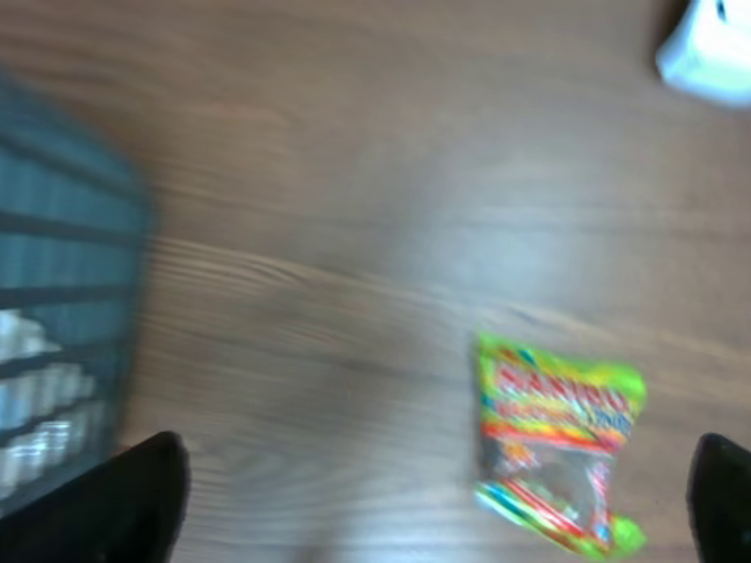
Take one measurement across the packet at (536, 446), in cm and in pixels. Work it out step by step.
Actual size ≈ 12.0 cm
Opposite edges: (484, 446), (620, 448)
Size in the image = sqrt((620 - 484)^2 + (448 - 446)^2) = 136 px
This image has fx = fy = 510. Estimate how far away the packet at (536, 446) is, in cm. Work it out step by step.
Distance = focal length * actual size / size in the image = 510 * 12.0 / 136 = 45.0 cm
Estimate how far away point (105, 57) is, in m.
0.422
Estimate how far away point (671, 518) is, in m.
0.445
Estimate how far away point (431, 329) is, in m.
0.435
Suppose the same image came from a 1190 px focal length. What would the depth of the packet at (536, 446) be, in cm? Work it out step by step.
Distance = focal length * actual size / size in the image = 1190 * 12.0 / 136 = 105.0 cm
